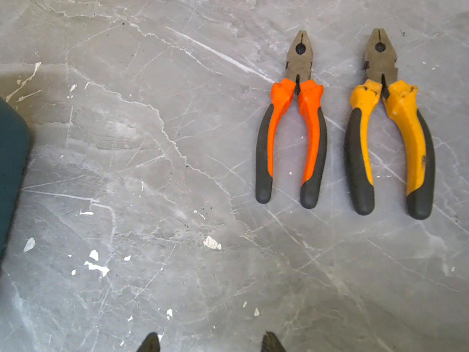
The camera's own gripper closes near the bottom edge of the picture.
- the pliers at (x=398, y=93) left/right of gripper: Right
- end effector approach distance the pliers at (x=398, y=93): 15.2cm
